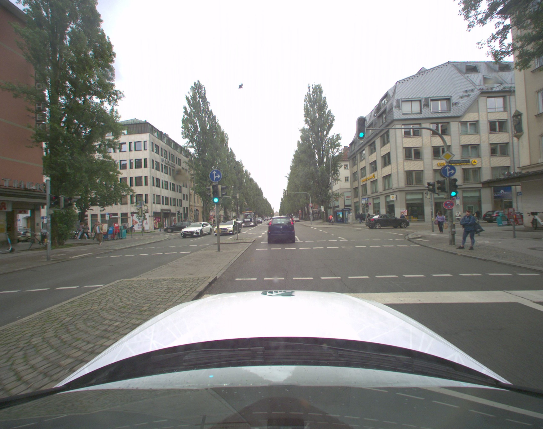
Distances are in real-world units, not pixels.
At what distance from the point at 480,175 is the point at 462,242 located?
27.9 meters

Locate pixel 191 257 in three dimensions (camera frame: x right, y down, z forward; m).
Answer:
(-3.57, 1.86, 8.68)

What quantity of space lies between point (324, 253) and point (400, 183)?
86.3ft

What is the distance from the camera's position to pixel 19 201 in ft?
50.0

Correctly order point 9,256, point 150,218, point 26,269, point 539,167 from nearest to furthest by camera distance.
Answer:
point 26,269 → point 9,256 → point 539,167 → point 150,218

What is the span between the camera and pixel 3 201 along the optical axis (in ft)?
49.4

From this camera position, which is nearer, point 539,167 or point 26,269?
point 26,269

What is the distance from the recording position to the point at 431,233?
15.3m

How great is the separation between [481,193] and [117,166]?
4521cm

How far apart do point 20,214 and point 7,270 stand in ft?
53.8

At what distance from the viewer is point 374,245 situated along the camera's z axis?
10471 mm

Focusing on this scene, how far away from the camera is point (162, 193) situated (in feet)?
137

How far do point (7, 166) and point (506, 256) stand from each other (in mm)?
30103

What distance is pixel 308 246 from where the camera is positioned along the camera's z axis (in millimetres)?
10546

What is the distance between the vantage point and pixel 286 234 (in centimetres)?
1158

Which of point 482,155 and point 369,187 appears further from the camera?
point 369,187

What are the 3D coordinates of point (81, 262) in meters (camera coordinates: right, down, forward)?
(-8.75, 2.19, 9.17)

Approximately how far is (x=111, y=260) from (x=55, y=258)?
13.4 feet

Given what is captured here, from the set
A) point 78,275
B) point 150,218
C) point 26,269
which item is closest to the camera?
point 78,275

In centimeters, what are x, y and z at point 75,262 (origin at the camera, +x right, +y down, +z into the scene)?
(-873, 214, 888)

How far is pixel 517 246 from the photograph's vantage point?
836 centimetres

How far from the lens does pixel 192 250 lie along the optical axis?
11.0m

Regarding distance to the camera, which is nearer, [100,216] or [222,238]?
[222,238]
